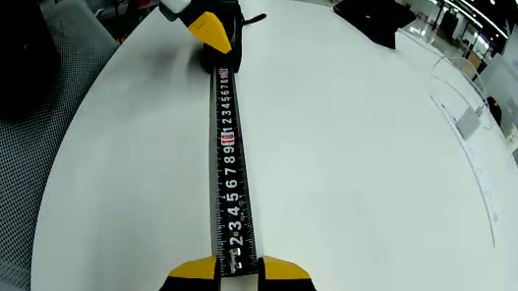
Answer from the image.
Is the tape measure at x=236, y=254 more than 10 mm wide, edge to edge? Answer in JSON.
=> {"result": true}
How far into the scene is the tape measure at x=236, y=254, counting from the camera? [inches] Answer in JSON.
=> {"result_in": 4.4}
